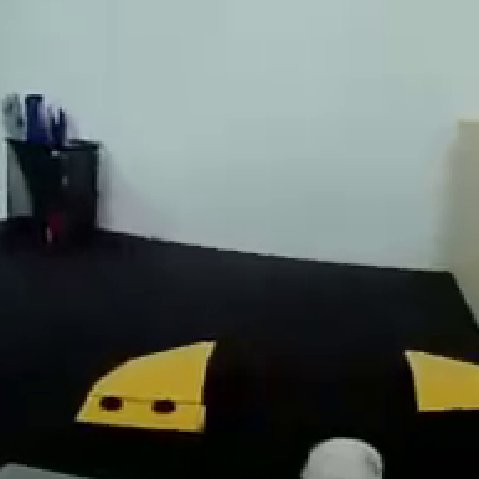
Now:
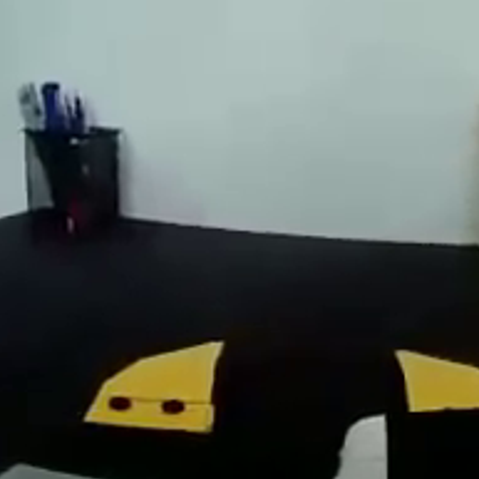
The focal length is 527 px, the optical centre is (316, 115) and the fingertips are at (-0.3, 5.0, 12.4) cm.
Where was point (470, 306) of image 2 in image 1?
[443, 329]
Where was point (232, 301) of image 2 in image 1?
[213, 312]
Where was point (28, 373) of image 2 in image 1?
[21, 375]
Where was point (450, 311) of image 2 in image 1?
[423, 333]
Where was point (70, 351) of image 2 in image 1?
[58, 355]
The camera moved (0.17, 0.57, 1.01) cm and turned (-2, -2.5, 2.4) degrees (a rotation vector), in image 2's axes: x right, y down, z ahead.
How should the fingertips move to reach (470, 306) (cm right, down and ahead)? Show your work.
Match in image 1: (443, 329)
Lens distortion: too large to triangulate
Depth ≈ 32.9 cm
Right of the camera ≈ 10.4 cm
Down from the camera ≈ 12.9 cm
Offset = (right, down, depth) - fingertips = (10.4, 12.9, 32.9) - (-0.3, 5.0, 12.4) = (10.7, 7.9, 20.5) cm
Between the fingers? no
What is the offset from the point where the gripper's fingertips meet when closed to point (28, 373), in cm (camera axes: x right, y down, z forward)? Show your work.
Match in image 1: (21, 375)
Lens distortion: too large to triangulate
Depth ≈ 20.2 cm
Right of the camera ≈ -13.7 cm
Down from the camera ≈ 12.3 cm
Offset = (right, down, depth) - fingertips = (-13.7, 12.3, 20.2) - (-0.3, 5.0, 12.4) = (-13.4, 7.3, 7.8) cm
Between the fingers? no
